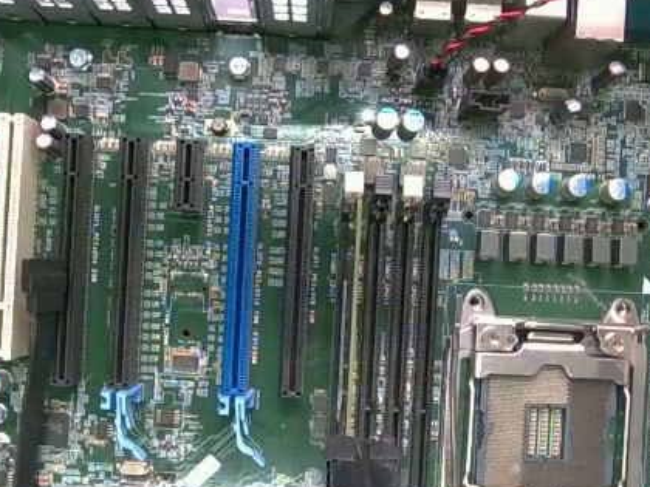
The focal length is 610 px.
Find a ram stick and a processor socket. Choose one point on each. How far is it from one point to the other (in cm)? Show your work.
Ram stick: pixel (358, 323), depth ≈ 22.6 cm
Processor socket: pixel (543, 415), depth ≈ 22.8 cm
Difference across the image ≈ 7.8 cm
Depth difference = 22.8 − 22.6 = 0.2 cm
Straight-line distance = √(difference across the image² + depth difference²) = √(7.8² + 0.2²) = 7.8 cm
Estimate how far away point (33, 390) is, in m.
0.211
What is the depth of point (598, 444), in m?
0.228
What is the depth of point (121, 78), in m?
0.226
